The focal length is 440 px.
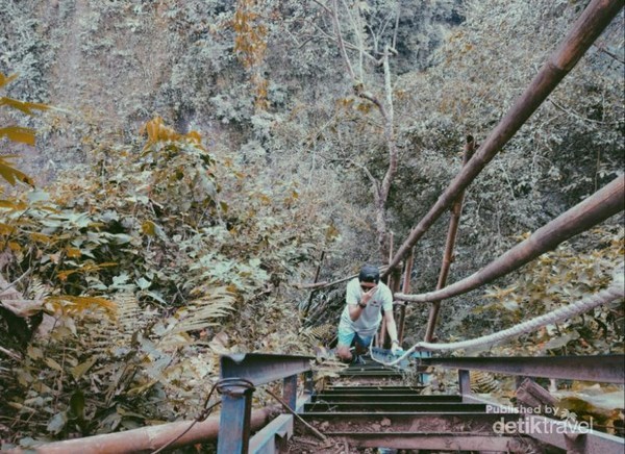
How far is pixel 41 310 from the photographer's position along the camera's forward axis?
5.81 feet

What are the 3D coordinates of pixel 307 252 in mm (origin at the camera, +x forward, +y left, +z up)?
(4953, 53, -290)

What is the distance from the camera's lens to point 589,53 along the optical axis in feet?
17.3

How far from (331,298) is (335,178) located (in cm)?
249

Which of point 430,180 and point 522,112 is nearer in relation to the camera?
point 522,112

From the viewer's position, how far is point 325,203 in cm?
859

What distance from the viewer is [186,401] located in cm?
193

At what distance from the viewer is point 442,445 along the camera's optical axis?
63.0 inches

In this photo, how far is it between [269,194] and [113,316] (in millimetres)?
3200

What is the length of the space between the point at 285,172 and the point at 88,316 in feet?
23.5

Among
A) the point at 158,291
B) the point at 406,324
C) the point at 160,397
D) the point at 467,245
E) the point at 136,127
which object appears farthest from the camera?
the point at 136,127

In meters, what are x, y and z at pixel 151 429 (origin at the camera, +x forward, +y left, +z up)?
(1.29, 0.48, -0.60)

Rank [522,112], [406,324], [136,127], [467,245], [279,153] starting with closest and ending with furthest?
[522,112] < [467,245] < [406,324] < [279,153] < [136,127]

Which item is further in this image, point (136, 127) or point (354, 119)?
point (136, 127)

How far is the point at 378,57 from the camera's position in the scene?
15.2 metres

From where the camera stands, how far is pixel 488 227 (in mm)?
6082

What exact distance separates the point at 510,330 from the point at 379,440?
746mm

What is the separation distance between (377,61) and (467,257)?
136 inches

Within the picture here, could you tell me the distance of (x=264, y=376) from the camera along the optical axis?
1.23m

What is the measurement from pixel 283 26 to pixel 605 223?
6.39 meters

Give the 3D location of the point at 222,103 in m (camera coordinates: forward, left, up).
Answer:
(13.28, 2.75, 3.76)

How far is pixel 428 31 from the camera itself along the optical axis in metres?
14.8

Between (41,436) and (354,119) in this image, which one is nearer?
(41,436)
